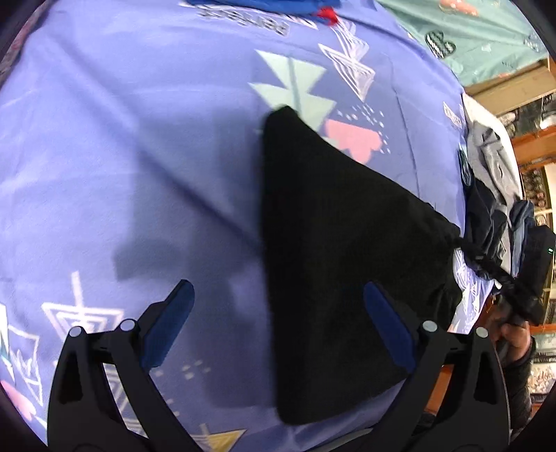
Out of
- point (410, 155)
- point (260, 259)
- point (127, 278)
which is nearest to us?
point (127, 278)

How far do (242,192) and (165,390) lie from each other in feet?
0.524

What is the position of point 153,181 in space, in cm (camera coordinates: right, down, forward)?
(-7.9, -2.6, 11.8)

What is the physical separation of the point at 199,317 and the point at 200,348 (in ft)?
0.079

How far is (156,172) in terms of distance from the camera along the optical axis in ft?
0.390

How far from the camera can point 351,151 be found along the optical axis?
0.191 meters

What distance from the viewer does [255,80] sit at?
0.150 metres

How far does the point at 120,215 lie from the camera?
0.109 m

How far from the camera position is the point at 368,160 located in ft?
0.659

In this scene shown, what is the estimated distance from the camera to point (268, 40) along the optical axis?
15.4 cm

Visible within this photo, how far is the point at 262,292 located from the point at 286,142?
113mm

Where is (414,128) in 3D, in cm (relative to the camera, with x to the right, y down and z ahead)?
(21.1, -14.5, 25.9)

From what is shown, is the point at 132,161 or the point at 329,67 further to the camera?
the point at 329,67

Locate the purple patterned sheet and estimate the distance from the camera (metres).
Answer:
[139,139], 0.113 metres

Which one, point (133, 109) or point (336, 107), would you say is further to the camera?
point (336, 107)

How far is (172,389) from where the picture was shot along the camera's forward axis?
106 millimetres

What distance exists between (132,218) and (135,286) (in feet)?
0.143

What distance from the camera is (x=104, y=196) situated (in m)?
0.104
